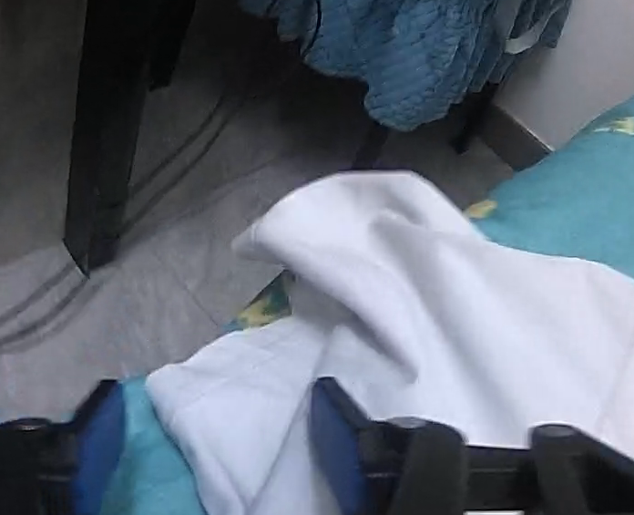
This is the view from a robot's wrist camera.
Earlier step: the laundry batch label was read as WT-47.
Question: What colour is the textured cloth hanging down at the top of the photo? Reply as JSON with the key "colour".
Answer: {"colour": "blue"}

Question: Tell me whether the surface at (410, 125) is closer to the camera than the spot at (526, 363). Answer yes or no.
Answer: No.

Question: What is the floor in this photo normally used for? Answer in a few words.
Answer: Walking and standing on

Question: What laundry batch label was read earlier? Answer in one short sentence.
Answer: The laundry batch label was WT-47.

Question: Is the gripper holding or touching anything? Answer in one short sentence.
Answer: The gripper isn't clearly holding anything, but its fingers are at or just above the white cloth.

